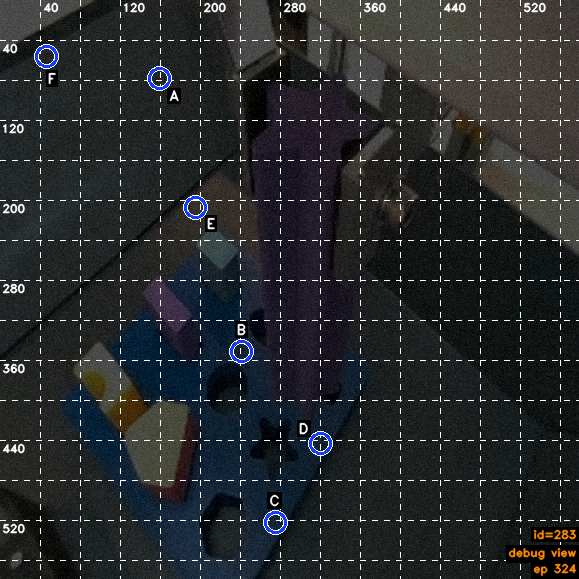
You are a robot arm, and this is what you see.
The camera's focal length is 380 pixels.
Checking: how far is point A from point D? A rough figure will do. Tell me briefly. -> Around 440 millimeters.
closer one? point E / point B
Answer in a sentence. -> Point B sits closer.
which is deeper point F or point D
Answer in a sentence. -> Point F is farther.
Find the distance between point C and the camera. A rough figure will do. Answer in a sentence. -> The camera is 334 millimeters from point C.
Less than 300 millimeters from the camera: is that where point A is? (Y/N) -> N.
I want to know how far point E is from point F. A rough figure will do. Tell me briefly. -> Best guess: 227 millimeters.
